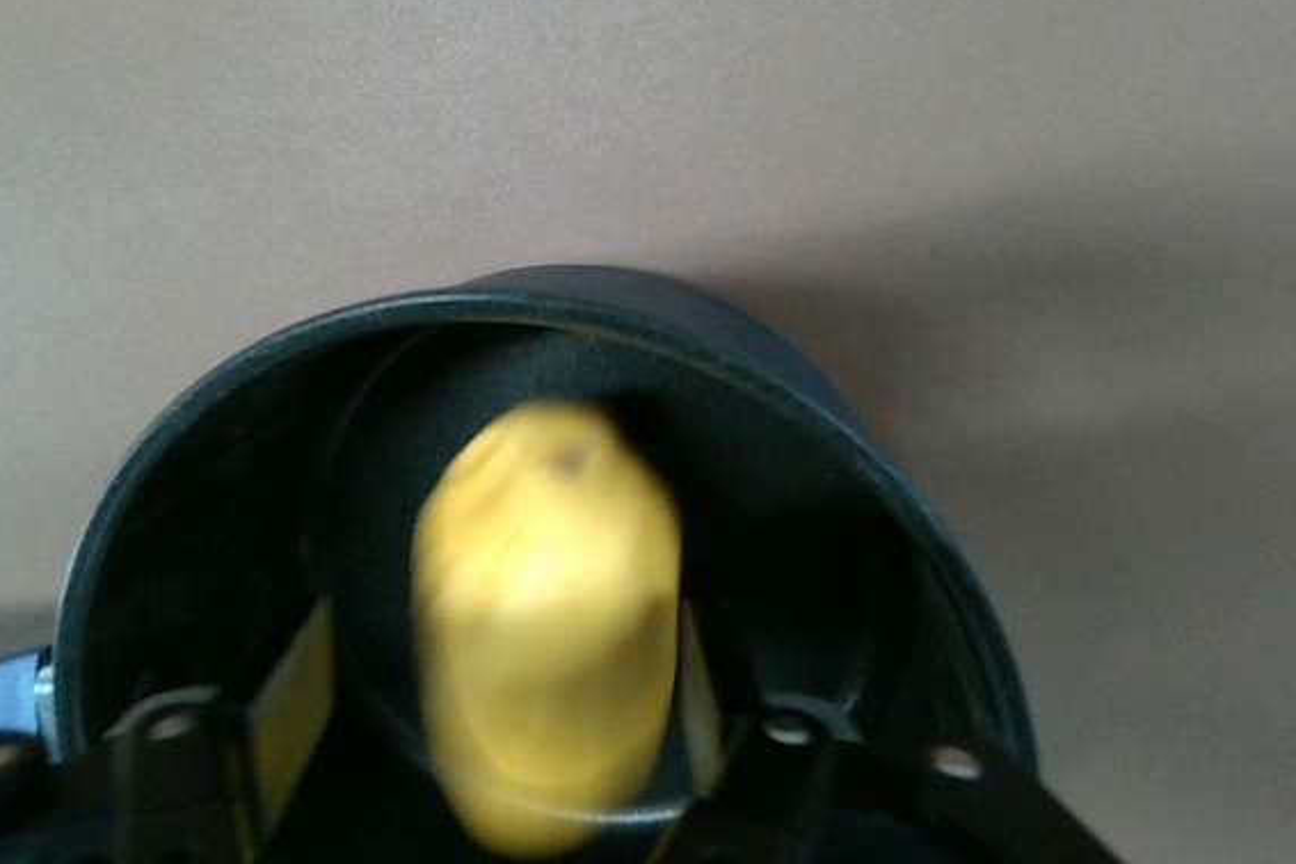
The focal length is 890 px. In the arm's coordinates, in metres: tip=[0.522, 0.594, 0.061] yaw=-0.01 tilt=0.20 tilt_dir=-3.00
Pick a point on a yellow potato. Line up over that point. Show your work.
Yellow potato: pixel (545, 645)
Spot straight below the gripper: (512, 640)
Error right in the picture ≈ 0.008 m
Error up in the picture ≈ 0.003 m
Picture right, in the arm's axes = (cos(yaw), sin(yaw)) = (cos(-0.01), sin(-0.01)) = (1.000, -0.010)
Picture up, in the arm's axes = (-sin(yaw), cos(yaw)) = (0.010, 1.000)
Move = error right × picture right + error up × picture up = 0.008 × (1.000, -0.010) + 0.003 × (0.010, 1.000) = (0.008, 0.003) m
New position = tip + move = (0.522, 0.594) + (0.008, 0.003) = (0.530, 0.597) m
Length of the move = √(0.008² + 0.003²) = 0.009 m
Lined up already (within 0.02 m)? 0.009 < 0.02, so yes
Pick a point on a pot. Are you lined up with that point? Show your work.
Pot: pixel (522, 309)
Spot straight below the gripper: (512, 640)
Error right in the picture ≈ 0.011 m
Error up in the picture ≈ 0.066 m
Picture right, in the arm's axes = (cos(yaw), sin(yaw)) = (cos(-0.01), sin(-0.01)) = (1.000, -0.010)
Picture up, in the arm's axes = (-sin(yaw), cos(yaw)) = (0.010, 1.000)
Move = error right × picture right + error up × picture up = 0.011 × (1.000, -0.010) + 0.066 × (0.010, 1.000) = (0.012, 0.066) m
New position = tip + move = (0.522, 0.594) + (0.012, 0.066) = (0.534, 0.660) m
Length of the move = √(0.012² + 0.066²) = 0.067 m
Lined up (within 0.02 m)? 0.067 ≥ 0.02, so no
